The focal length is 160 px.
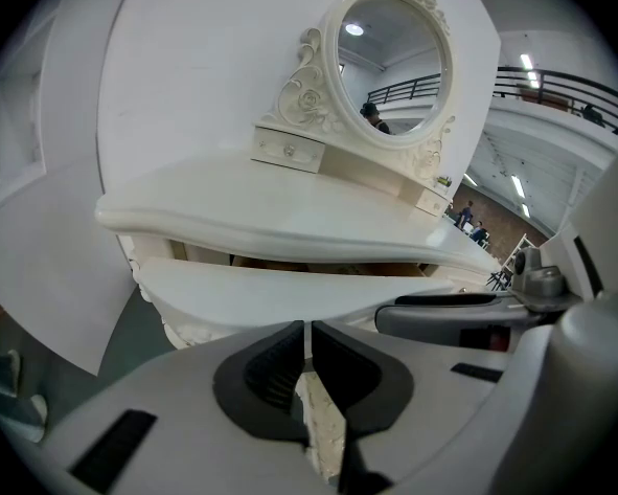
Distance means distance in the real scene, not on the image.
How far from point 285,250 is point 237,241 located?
39mm

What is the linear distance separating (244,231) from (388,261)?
159mm

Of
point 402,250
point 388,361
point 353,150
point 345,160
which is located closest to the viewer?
point 388,361

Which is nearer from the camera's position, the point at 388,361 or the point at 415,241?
the point at 388,361

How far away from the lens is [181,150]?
0.373m

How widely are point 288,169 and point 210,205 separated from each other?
263 millimetres

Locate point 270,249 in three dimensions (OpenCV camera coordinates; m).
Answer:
(-0.031, 0.002, 0.125)

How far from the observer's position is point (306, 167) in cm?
36.4

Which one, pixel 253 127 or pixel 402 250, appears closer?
pixel 402 250

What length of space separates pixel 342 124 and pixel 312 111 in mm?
100

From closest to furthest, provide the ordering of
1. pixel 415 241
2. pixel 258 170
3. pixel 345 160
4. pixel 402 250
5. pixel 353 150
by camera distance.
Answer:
pixel 402 250 < pixel 415 241 < pixel 258 170 < pixel 353 150 < pixel 345 160

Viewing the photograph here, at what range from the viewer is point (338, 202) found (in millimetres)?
231

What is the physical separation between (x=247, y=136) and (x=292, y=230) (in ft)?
1.465

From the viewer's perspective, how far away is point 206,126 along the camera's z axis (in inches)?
13.86

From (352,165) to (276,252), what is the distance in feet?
1.514

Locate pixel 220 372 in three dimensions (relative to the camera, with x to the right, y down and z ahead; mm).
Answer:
(-34, 48, 47)

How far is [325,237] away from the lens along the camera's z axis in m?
0.137

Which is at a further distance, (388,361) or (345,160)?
(345,160)

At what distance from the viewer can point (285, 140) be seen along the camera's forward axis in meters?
0.312

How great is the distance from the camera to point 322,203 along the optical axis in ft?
0.676

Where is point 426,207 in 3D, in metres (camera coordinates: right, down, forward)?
(0.430, -0.145, 0.492)

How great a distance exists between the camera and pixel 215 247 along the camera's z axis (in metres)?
0.120

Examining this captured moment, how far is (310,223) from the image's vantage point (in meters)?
0.148
